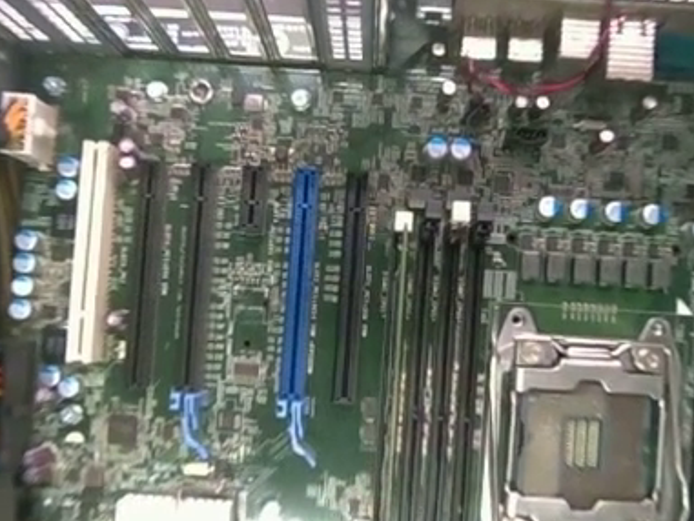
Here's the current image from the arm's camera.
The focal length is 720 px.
Tell me the distance from the camera to the spot at 523,305. (in millimetres)
284
Can you tell how far the spot at 44,270 is from the camera (millimetres)?
289
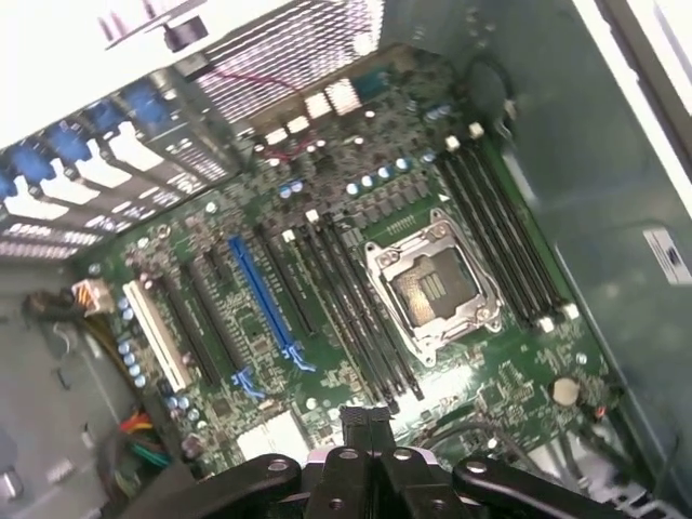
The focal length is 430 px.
Tell me the distance from the camera to the spot at 128,428. (in millimetres)
276
Can you tell how far the spot at 468,105 is from the camera (millimetres)?
321
